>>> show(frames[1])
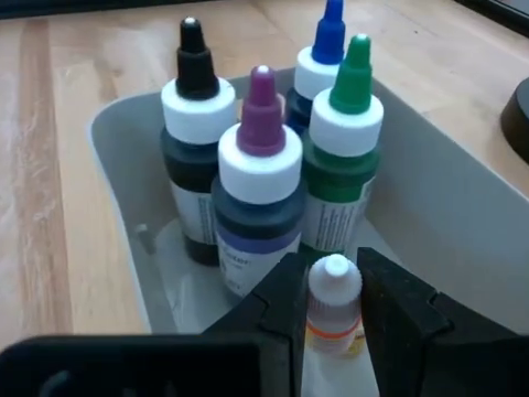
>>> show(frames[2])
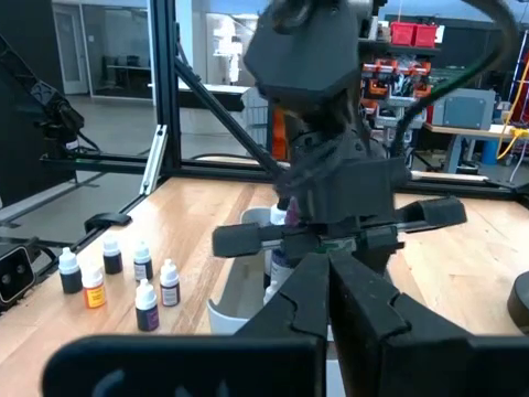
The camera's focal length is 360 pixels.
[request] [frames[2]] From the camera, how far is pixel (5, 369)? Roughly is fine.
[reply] 30 cm.
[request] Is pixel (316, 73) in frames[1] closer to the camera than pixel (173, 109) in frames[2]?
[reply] Yes.
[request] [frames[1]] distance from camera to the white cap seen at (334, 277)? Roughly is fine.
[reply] 9 cm.
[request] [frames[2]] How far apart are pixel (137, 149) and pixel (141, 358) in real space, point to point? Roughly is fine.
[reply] 344 cm.
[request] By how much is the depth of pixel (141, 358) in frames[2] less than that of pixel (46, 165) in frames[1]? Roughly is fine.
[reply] 22 cm.
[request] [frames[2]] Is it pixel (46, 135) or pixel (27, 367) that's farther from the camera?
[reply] Pixel (46, 135).
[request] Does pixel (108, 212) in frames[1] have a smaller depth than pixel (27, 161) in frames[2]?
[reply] Yes.
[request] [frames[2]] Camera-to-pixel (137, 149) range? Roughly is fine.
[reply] 327 cm.
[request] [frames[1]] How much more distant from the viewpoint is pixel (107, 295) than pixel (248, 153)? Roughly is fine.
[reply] 8 cm.
